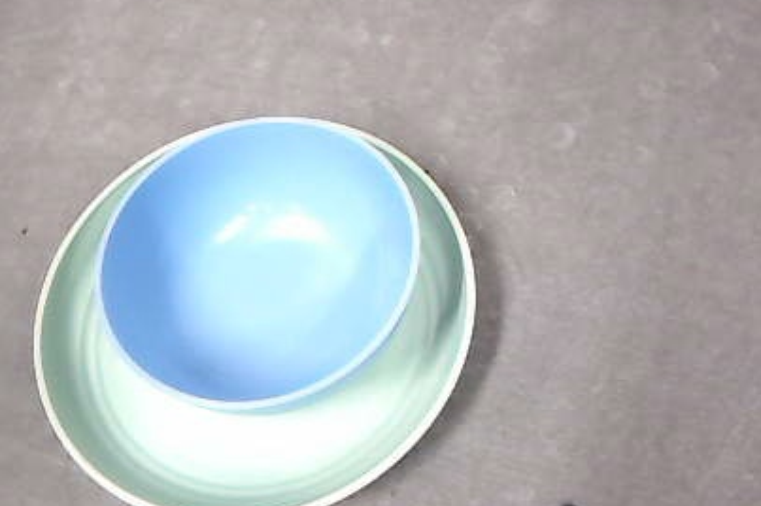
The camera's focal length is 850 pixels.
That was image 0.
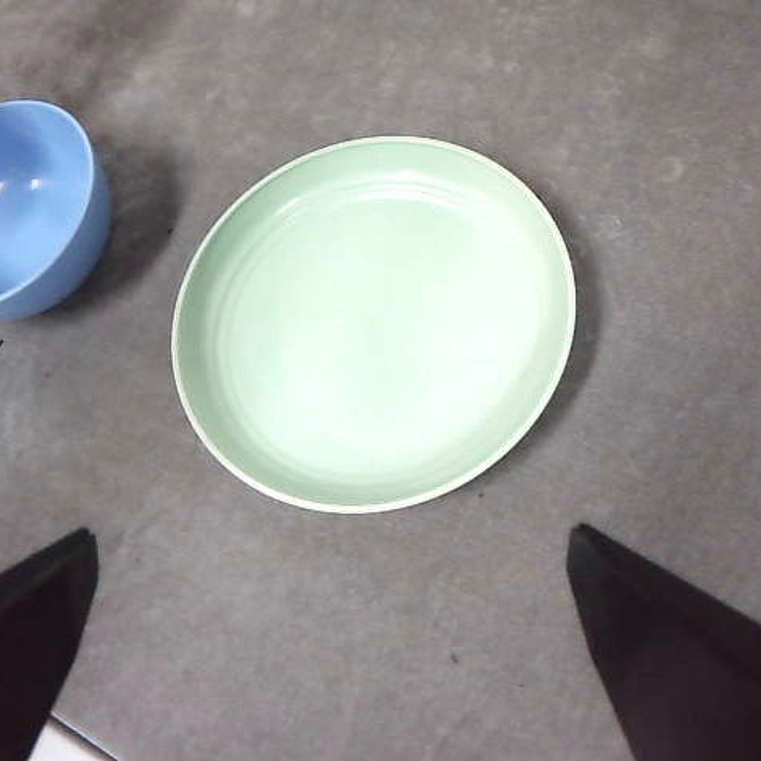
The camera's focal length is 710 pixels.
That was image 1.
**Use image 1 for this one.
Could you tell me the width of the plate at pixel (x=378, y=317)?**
7.9 inches

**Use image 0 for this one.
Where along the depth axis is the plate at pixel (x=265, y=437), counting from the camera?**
14.6 inches

